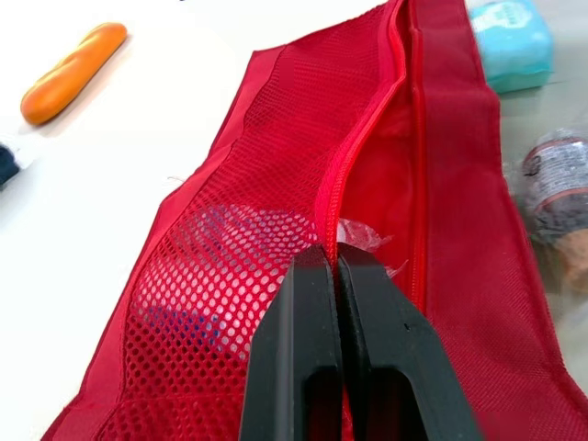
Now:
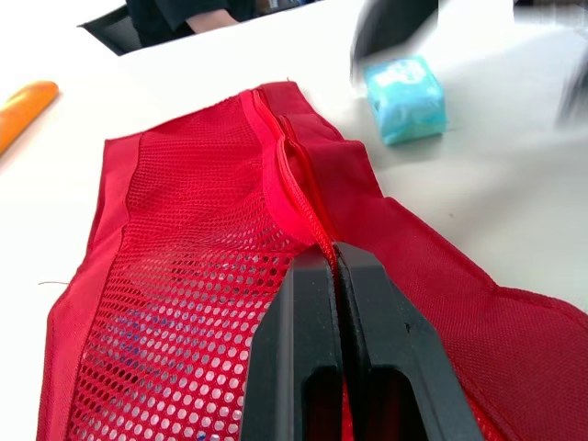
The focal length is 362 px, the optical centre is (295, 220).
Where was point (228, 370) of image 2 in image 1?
hidden
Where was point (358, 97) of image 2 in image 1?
hidden
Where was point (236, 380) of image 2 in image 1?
hidden
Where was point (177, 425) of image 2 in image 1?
hidden
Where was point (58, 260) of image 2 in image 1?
[133, 192]
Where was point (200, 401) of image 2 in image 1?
hidden
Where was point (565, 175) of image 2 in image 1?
out of view
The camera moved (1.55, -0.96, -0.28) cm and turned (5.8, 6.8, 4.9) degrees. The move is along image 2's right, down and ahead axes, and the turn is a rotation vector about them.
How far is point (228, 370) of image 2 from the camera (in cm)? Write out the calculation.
Same point in image 1: hidden, so can't triangulate
Depth ≈ 11.9 cm
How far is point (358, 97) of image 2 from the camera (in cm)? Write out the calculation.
Same point in image 1: hidden, so can't triangulate
Depth ≈ 27.2 cm
